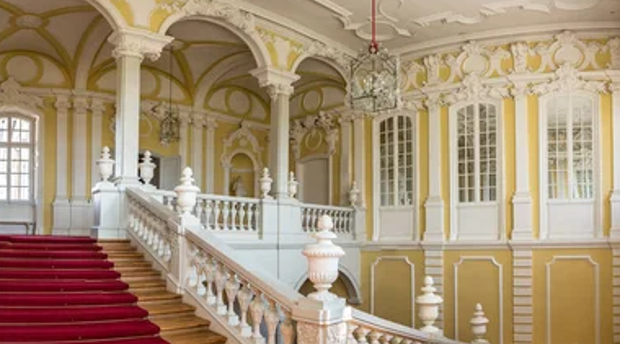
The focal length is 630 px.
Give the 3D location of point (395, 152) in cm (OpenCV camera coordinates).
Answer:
(178, -40, 1325)

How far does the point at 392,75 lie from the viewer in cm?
653

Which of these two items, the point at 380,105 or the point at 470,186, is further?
the point at 470,186

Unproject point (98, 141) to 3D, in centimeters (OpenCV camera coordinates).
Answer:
(-452, -66, 1352)

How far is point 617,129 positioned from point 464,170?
9.22 ft

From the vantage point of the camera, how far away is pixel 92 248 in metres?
8.06

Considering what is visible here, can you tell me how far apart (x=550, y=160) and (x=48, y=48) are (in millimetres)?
10236

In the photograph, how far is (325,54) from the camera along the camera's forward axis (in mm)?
12525

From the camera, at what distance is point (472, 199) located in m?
12.5

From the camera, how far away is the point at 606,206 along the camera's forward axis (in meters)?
11.7

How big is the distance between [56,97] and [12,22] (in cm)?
209

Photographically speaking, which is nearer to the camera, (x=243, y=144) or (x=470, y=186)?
(x=470, y=186)

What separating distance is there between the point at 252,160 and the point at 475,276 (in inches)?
264

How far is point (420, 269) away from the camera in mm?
12730

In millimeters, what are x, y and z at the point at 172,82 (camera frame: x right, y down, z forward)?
(-3223, -2090, 14845)

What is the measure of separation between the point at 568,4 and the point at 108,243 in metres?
8.38

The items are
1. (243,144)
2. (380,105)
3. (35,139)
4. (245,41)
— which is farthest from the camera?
(243,144)

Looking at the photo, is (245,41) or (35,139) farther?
(35,139)

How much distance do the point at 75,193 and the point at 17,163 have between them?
1.44 meters

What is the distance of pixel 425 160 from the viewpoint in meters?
12.9

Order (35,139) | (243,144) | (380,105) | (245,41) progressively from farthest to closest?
(243,144) > (35,139) > (245,41) > (380,105)

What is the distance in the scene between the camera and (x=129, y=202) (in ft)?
29.0

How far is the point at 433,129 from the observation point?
1278 cm
